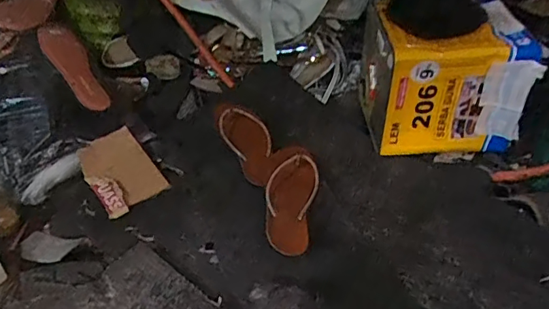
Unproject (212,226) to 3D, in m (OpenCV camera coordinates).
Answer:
(-0.104, 0.119, 0.830)

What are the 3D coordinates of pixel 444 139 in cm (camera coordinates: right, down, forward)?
(32.6, -3.0, 95.9)

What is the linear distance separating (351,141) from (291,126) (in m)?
0.13

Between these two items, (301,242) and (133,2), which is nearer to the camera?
(301,242)

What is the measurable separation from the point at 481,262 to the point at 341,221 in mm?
231

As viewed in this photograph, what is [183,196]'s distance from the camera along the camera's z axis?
865 mm

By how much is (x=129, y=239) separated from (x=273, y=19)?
0.63 m

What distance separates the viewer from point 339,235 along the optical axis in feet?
2.76

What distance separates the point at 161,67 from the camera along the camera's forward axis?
1103mm

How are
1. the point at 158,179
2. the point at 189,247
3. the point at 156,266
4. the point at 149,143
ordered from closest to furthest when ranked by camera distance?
1. the point at 156,266
2. the point at 189,247
3. the point at 158,179
4. the point at 149,143

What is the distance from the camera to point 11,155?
87.8 cm

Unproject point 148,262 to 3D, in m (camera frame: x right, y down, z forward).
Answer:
(-0.180, 0.154, 0.710)

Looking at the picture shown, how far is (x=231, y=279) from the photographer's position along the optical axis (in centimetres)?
74.4

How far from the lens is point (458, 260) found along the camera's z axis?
0.80m

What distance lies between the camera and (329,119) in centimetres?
99.5

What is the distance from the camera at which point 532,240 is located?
0.81m

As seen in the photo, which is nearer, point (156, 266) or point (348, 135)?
point (156, 266)

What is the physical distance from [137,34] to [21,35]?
0.30m

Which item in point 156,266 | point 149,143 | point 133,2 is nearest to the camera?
point 156,266

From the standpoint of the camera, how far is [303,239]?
813mm

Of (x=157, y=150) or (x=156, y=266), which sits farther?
(x=157, y=150)

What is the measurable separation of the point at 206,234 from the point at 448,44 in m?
0.51

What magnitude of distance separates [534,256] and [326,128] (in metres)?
0.42
